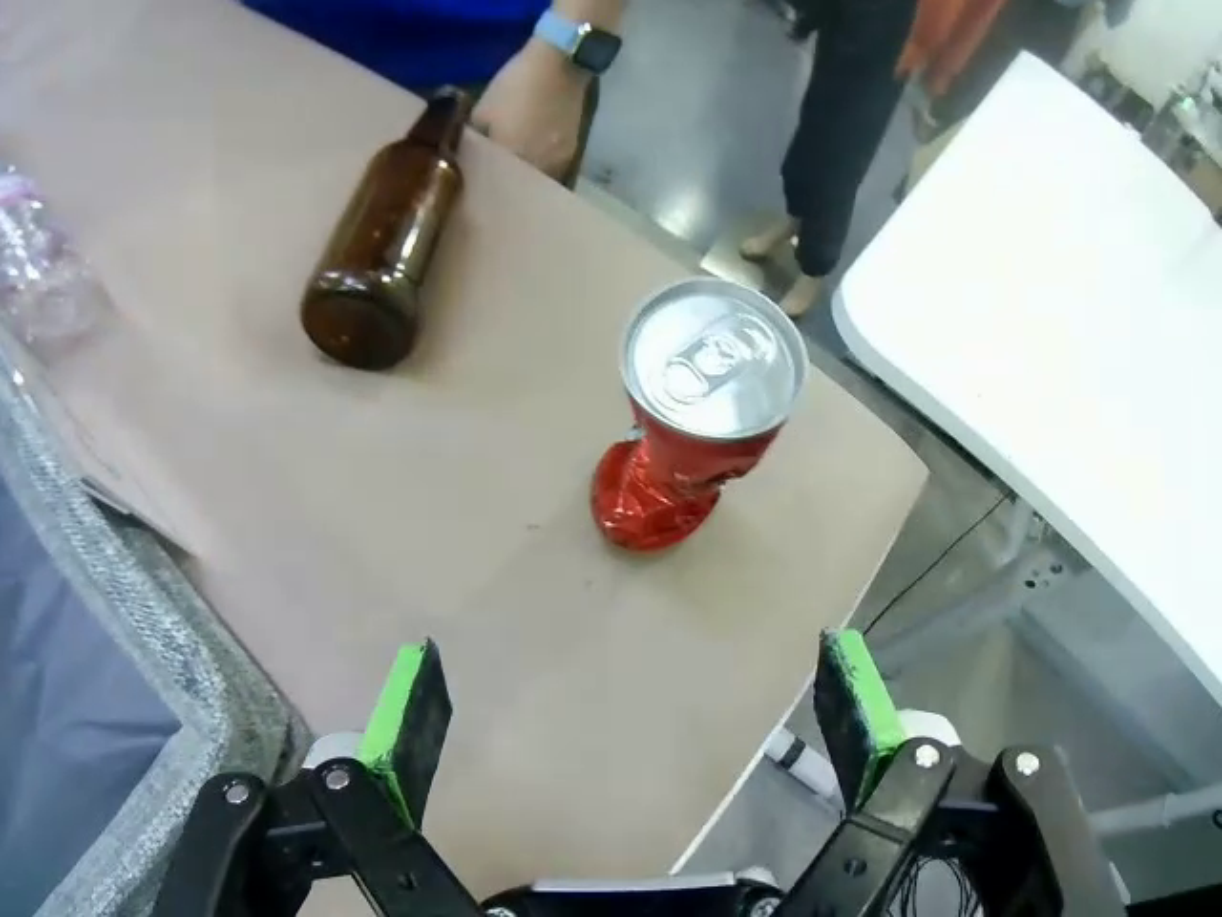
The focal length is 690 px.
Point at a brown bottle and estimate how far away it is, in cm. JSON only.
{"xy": [363, 295], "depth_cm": 26.3}
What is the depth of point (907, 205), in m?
0.511
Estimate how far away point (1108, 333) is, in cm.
50.6
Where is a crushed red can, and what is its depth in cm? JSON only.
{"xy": [711, 358], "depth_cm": 18.9}
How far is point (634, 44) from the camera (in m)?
2.406
